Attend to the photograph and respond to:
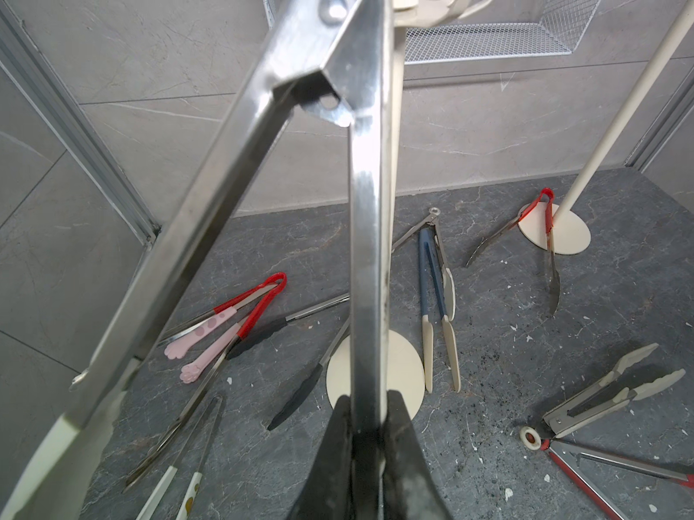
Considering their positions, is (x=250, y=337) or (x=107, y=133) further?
(x=107, y=133)

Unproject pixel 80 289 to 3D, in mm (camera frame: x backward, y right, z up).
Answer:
(-499, -420, -42)

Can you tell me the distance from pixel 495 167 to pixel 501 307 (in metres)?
0.35

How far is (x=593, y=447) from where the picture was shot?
0.35 m

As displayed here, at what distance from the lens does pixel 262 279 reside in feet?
1.77

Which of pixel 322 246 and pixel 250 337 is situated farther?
pixel 322 246

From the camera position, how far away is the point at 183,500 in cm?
35.8

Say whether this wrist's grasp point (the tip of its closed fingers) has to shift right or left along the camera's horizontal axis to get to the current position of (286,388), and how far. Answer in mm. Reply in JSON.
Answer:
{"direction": "left", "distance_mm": 91}

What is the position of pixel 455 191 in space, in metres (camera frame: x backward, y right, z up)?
(-0.651, 0.254, 0.149)

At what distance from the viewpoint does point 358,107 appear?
6.2 cm

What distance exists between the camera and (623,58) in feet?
1.69

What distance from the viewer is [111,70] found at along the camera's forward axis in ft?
1.51

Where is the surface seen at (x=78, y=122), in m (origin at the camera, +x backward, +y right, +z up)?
(-0.490, -0.424, 0.206)

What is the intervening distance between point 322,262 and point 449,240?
0.25 meters

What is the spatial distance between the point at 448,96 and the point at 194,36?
43.2 cm

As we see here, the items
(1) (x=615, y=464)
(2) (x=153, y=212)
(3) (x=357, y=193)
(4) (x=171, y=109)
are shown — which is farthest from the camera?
(2) (x=153, y=212)

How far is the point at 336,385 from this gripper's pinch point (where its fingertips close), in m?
0.34

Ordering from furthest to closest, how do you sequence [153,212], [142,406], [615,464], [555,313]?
[153,212], [555,313], [142,406], [615,464]

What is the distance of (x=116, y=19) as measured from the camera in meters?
0.42

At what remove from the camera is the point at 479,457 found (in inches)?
13.97

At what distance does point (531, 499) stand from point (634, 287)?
39.2 centimetres

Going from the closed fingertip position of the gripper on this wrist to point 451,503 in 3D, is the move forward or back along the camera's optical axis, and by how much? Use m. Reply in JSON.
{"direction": "forward", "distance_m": 0.235}

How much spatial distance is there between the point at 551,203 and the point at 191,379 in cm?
71.5

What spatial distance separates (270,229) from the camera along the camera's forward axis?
0.61 meters

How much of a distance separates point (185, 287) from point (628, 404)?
0.55 metres

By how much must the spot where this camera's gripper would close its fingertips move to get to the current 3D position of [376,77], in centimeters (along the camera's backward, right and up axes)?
(3.6, -0.1, 8.3)
